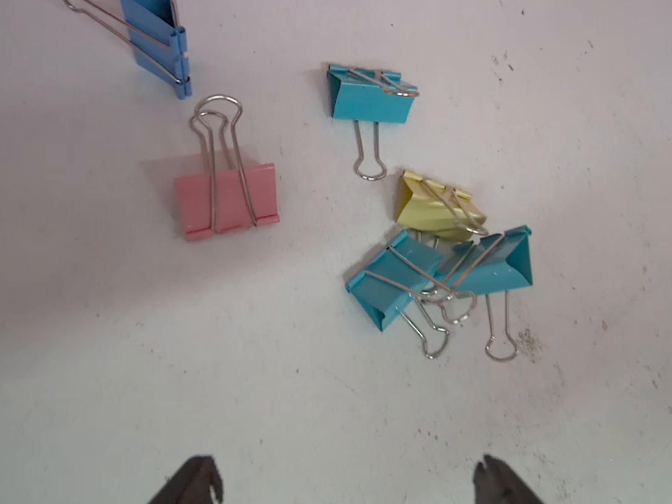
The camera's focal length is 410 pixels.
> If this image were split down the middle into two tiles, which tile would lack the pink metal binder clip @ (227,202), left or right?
right
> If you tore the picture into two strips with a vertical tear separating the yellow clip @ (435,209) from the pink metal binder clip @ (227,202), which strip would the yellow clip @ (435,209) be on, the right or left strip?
right
